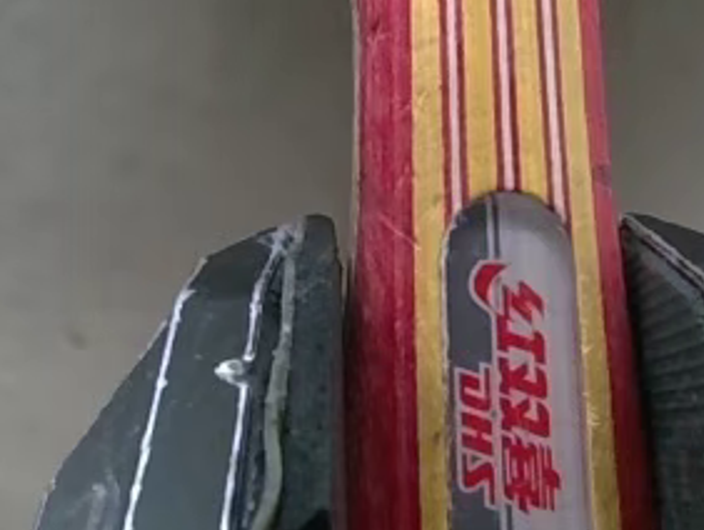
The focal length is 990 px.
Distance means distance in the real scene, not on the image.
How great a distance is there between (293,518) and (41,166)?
2.96 inches

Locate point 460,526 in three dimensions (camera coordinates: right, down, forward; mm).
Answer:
(9, 20, 80)

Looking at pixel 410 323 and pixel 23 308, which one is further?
pixel 23 308

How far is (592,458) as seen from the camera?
8.2 centimetres

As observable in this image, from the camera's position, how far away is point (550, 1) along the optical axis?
8.9 centimetres

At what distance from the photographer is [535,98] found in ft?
0.284

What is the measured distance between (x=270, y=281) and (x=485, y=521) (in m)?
0.026

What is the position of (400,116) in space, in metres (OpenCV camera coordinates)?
(0.004, -0.013, 0.085)

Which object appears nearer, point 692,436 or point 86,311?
point 692,436

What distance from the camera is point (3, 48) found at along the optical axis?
0.125 metres

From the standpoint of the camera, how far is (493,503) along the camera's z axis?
8.1cm

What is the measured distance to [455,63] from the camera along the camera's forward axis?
8.6 cm

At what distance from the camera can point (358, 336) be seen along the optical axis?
85mm

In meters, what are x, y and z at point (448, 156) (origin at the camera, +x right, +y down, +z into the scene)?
(0.008, -0.009, 0.084)

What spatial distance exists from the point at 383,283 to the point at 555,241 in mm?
15

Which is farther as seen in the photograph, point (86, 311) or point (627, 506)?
point (86, 311)

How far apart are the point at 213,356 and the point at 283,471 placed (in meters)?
0.012

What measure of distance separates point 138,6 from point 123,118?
15 mm

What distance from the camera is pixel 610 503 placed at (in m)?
0.082

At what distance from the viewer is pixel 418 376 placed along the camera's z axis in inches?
3.21

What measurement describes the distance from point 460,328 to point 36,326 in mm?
60
